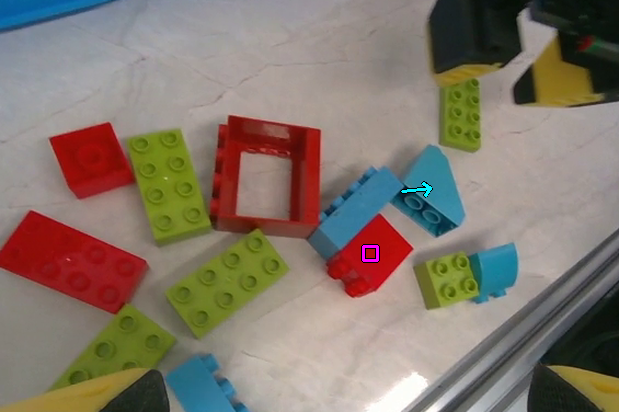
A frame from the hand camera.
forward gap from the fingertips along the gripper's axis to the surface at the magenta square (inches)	6.2
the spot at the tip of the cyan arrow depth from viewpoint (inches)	11.2
